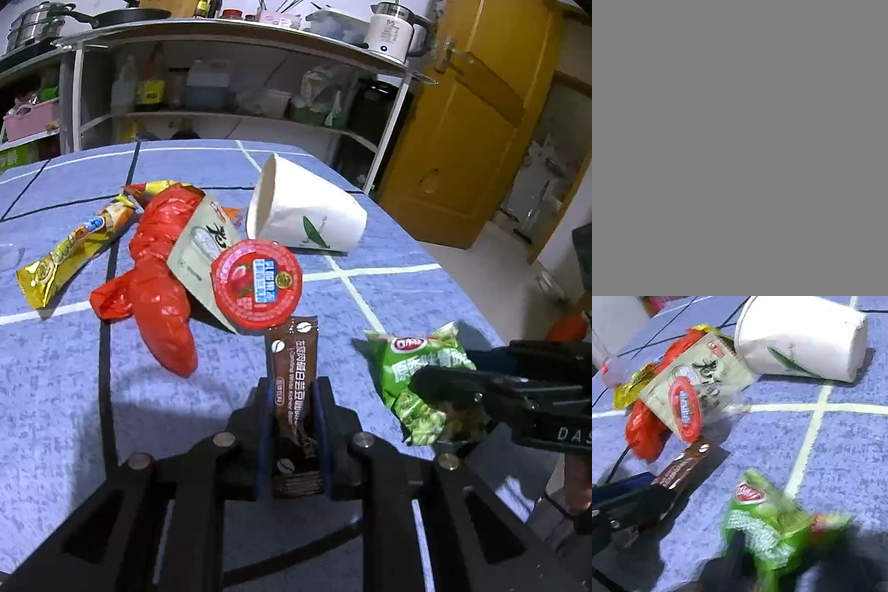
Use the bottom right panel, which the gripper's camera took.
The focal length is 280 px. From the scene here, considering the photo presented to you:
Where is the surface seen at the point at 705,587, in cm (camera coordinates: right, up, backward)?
(-1.2, -4.5, -7.8)

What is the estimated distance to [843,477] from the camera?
0.139m

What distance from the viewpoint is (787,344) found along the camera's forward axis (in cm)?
17.5

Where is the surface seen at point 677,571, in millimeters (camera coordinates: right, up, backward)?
(-38, -71, -143)

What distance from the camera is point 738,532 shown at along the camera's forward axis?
11.1 centimetres

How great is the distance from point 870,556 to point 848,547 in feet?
0.038

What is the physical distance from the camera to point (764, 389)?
0.217 meters

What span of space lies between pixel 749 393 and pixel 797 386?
40mm

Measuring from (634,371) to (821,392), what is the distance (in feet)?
0.957

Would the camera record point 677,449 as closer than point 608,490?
No

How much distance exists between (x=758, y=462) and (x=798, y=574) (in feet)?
0.245

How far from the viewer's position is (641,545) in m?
0.167

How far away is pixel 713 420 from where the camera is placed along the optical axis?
0.711 feet

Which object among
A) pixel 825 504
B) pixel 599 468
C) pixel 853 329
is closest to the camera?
pixel 825 504

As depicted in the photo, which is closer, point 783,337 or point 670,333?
point 783,337

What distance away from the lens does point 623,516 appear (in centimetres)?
13.5

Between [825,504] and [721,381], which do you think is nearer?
[825,504]

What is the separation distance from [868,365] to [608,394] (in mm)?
337

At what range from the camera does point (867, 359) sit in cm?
19.4

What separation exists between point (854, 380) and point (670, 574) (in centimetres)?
17.6

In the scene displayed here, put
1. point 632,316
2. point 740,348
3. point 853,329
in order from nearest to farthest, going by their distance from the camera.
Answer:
point 853,329 → point 740,348 → point 632,316

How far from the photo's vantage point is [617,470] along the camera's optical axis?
0.762ft

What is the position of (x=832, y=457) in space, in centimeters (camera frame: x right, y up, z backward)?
(5.2, -0.7, -15.0)
